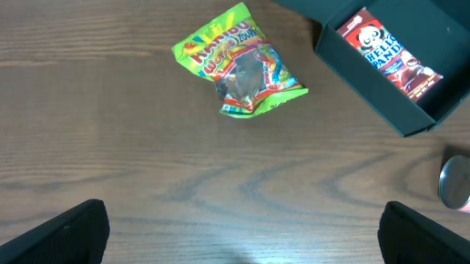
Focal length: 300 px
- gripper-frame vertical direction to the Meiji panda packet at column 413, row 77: Down.
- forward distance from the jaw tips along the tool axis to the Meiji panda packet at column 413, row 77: 29.4 centimeters.
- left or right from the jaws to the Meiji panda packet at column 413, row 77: Right.
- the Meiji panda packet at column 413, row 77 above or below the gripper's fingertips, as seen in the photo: Above.
